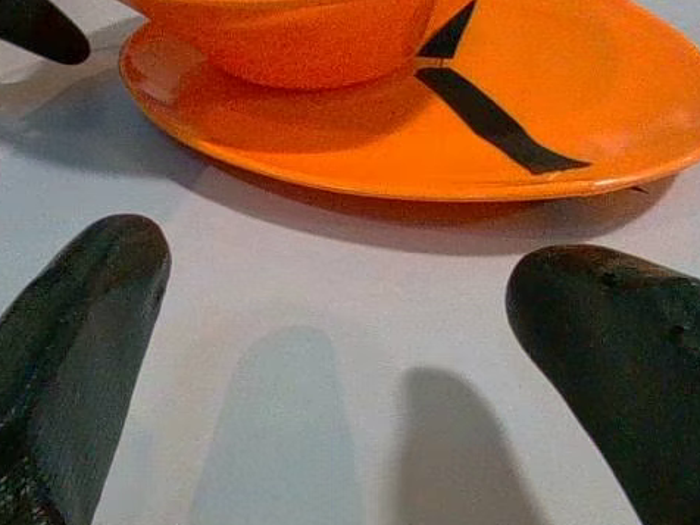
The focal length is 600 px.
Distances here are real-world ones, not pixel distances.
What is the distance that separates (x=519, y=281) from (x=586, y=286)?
0.065ft

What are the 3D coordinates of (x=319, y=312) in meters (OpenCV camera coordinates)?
(-0.008, 0.012, 0.147)

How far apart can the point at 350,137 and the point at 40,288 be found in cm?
15.0

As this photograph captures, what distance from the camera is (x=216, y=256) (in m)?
0.164

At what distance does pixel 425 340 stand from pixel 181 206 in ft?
0.292

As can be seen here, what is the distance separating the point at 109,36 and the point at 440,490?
10.74 inches

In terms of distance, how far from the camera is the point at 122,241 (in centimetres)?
8.5

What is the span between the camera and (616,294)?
0.081 m

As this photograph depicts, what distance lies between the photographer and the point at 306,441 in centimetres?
12.1

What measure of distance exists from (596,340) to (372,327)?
6.4 cm

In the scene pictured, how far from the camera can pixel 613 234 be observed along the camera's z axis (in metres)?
0.165

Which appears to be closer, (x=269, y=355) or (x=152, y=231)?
(x=152, y=231)

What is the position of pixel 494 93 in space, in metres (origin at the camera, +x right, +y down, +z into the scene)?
(0.054, -0.063, 0.223)

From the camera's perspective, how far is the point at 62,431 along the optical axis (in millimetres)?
64

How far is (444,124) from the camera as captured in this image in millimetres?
211

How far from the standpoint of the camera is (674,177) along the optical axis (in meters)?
0.183

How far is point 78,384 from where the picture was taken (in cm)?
6.7

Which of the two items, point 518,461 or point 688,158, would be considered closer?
point 518,461

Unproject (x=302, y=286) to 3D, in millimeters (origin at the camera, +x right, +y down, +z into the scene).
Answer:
(-13, 6, 154)

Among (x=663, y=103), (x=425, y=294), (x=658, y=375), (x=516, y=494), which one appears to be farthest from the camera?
(x=663, y=103)

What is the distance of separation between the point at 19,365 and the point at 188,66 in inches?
8.08

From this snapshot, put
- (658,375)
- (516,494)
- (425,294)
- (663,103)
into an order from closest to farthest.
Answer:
(658,375) < (516,494) < (425,294) < (663,103)

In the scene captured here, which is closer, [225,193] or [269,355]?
[269,355]
